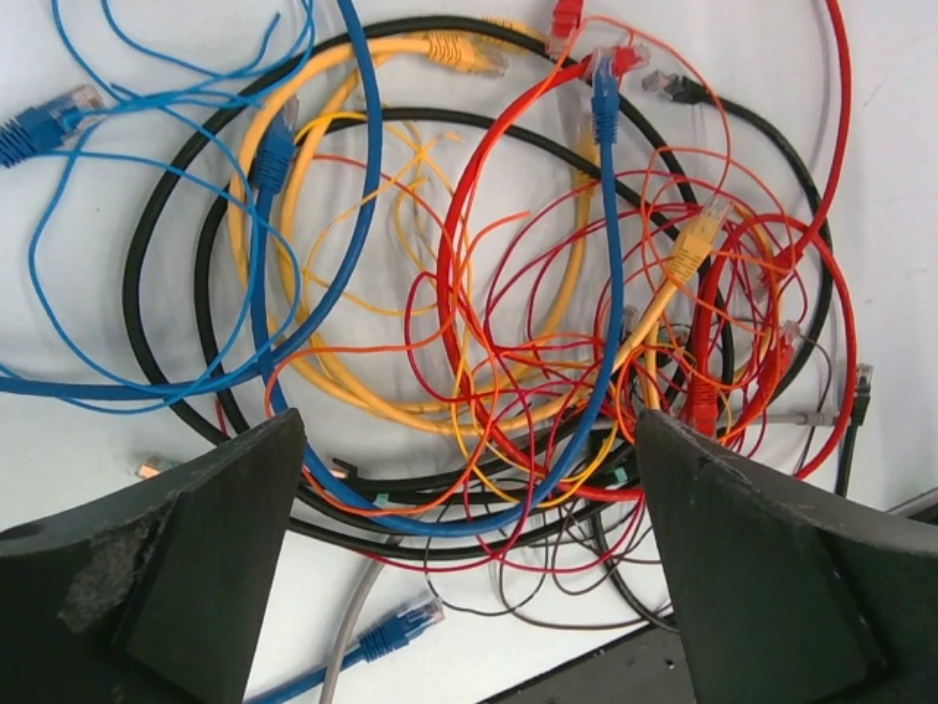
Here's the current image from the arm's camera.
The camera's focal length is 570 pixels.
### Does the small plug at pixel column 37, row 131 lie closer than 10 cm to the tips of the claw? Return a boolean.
false

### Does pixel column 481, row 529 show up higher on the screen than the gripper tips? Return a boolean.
false

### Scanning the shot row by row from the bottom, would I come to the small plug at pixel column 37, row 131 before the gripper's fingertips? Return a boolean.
false

